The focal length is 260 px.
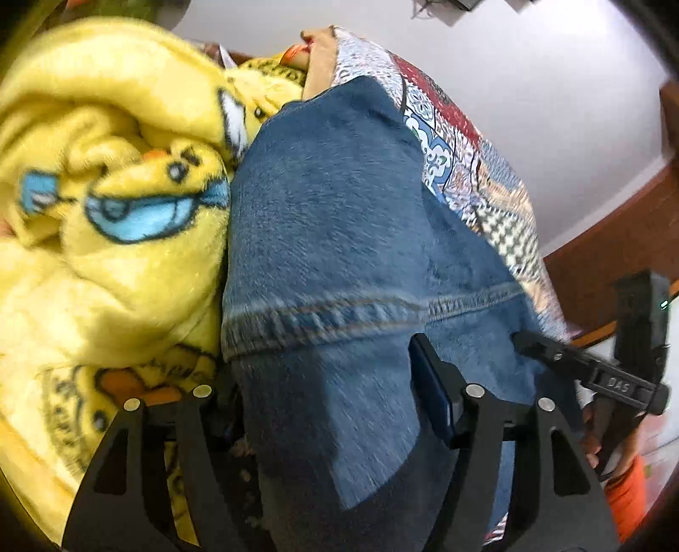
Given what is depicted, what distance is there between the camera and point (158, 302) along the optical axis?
0.260 ft

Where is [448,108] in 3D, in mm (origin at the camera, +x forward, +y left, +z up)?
(338, -178, 274)

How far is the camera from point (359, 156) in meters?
0.105

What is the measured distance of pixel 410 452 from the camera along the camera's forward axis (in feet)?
0.224

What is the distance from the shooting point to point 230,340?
0.254 ft

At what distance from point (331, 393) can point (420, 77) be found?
1.384ft

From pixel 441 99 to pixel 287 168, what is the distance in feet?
1.245

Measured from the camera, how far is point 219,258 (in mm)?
104

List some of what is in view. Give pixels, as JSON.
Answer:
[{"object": "wooden door", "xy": [628, 230]}, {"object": "yellow fleece blanket", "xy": [106, 191]}]

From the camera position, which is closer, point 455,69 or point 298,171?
point 298,171

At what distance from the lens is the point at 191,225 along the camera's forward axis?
8.8 centimetres

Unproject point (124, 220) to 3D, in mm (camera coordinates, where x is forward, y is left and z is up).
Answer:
(69, 79, 20)

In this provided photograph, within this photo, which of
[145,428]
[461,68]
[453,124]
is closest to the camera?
[145,428]

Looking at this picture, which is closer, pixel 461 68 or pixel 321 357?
pixel 321 357

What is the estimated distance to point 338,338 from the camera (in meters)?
0.072

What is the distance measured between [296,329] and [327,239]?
0.101 ft

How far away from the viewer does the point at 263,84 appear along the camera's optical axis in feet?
0.591

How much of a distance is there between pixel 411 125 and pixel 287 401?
0.314 meters
